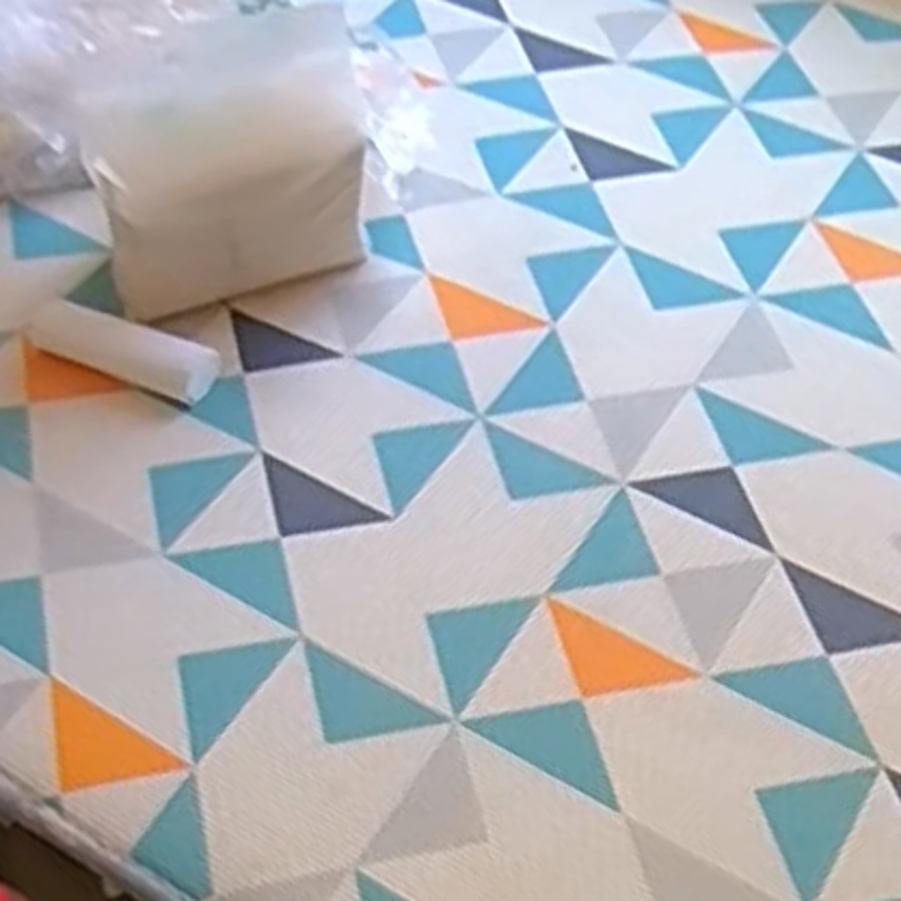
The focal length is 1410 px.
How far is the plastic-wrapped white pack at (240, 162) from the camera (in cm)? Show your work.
Edges: (87, 173), (363, 103)
Actual size ≈ 27.0 cm
Size in pixels = √((363 − 87)² + (173 − 103)²) = 285 px
Distance = focal length × actual size ÷ size in pixels = 1410 × 27.0 ÷ 285 = 133.6 cm
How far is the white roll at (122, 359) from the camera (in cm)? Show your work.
Edges: (31, 315), (214, 383)
Actual size ≈ 18.7 cm
Size in pixels = √((214 − 31)² + (383 − 315)²) = 195 px
Distance = focal length × actual size ÷ size in pixels = 1410 × 18.7 ÷ 195 = 135.2 cm
